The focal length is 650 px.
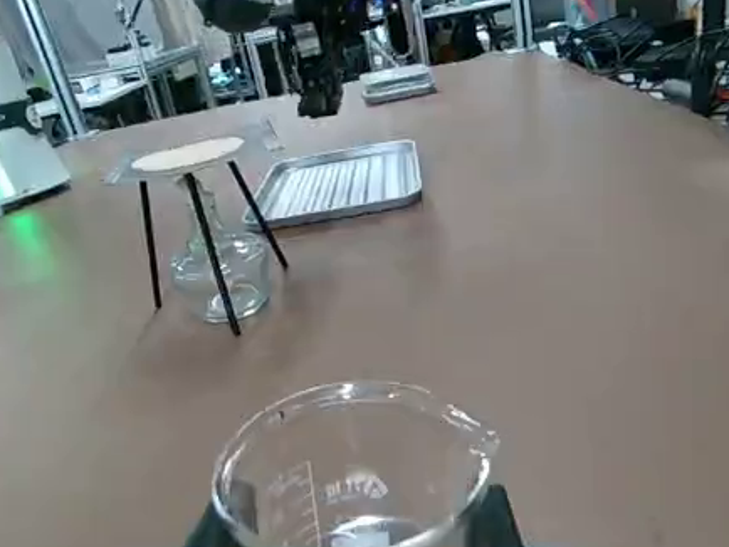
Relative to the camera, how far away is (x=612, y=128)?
32.29 inches

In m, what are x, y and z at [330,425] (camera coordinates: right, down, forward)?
(-0.010, 0.043, 0.186)

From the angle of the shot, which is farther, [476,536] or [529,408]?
[529,408]

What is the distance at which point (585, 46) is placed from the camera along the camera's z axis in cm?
128.0

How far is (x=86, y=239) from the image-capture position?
0.816 metres

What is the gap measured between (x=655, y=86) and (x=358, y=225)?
663 millimetres

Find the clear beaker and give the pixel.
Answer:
(351,500)

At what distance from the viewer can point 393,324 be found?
45.8 cm

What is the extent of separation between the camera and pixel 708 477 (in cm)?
27.6

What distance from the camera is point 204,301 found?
50.9 cm

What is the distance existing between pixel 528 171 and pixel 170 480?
516 millimetres

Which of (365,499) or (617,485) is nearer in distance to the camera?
(365,499)

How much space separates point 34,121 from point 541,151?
794 millimetres

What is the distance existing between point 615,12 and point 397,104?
59.6cm

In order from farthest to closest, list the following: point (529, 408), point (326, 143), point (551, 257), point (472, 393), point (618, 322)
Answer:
point (326, 143) > point (551, 257) > point (618, 322) > point (472, 393) > point (529, 408)

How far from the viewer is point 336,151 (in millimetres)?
907

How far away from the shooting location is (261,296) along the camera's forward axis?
52.5 centimetres

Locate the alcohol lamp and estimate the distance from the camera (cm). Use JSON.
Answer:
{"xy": [219, 269], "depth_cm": 48.1}

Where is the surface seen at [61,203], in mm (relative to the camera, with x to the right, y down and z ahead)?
(-464, -107, 1023)
